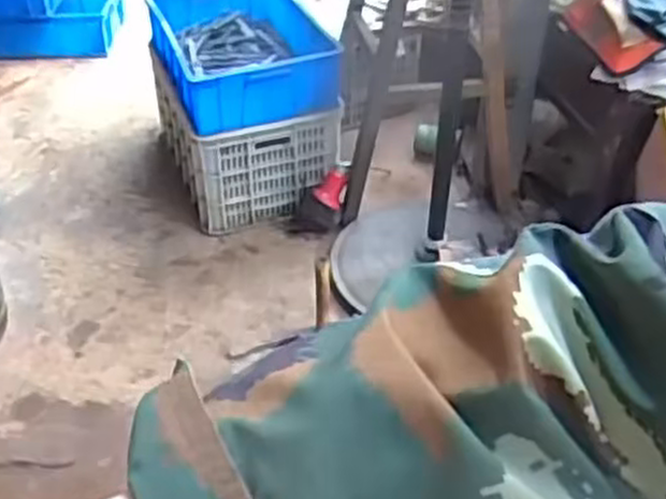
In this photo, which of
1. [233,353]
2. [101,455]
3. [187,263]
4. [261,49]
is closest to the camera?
[101,455]

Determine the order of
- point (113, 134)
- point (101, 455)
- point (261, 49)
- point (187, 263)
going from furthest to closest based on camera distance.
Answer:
point (113, 134), point (261, 49), point (187, 263), point (101, 455)

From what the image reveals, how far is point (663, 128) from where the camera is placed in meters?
1.682

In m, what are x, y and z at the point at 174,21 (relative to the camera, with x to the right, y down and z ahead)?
(-0.423, -0.609, 2.187)

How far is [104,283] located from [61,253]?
177 mm

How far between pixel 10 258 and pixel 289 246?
70.2cm

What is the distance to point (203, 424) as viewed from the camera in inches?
10.80

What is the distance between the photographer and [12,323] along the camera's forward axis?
185.3cm

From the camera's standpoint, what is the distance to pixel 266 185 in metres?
2.047

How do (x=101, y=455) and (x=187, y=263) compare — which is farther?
(x=187, y=263)

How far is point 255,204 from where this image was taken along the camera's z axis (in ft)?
6.815

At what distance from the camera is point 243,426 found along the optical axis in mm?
269

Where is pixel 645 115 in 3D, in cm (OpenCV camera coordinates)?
(61.1, -26.6, 170.6)

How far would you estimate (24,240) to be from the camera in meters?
2.095

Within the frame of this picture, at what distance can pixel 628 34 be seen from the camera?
1613mm

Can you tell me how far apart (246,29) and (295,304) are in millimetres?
838

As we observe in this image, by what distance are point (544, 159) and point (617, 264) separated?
6.599 feet

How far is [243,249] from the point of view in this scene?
2.050 m

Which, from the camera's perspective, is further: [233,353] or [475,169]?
[475,169]

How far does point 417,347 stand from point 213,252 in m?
1.765

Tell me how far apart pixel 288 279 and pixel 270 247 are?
0.436 ft

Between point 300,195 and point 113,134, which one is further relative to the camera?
point 113,134

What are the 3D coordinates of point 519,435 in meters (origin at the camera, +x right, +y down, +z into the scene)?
(0.060, 0.060, 0.280)
